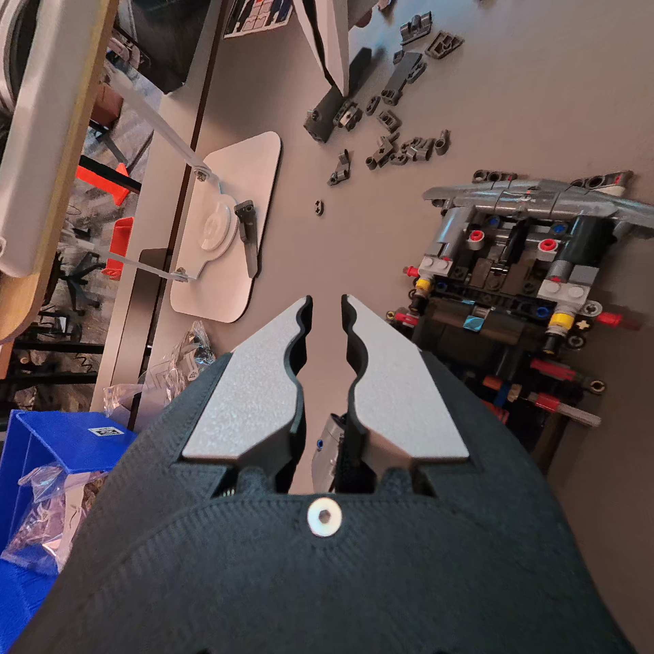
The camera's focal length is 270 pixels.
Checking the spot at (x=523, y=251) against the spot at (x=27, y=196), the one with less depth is the spot at (x=523, y=251).
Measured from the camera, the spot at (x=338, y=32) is 211 millimetres away.
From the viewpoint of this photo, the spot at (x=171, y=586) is 41 millimetres away.
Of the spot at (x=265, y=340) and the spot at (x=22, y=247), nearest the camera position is the spot at (x=265, y=340).
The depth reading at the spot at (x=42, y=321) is 3378 millimetres.
